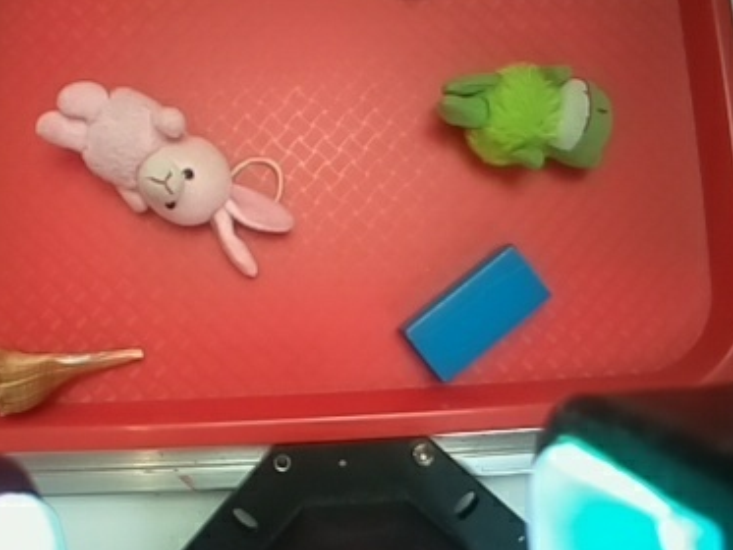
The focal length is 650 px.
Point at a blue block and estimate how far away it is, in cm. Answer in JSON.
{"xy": [476, 311], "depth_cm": 28.4}
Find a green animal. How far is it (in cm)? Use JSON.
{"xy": [529, 114], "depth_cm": 26.5}
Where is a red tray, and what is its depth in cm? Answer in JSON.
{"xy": [295, 423], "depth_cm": 28.3}
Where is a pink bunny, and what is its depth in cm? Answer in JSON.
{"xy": [150, 167], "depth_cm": 26.5}
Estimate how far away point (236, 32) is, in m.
0.302
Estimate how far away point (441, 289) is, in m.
0.298
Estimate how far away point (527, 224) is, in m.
0.300
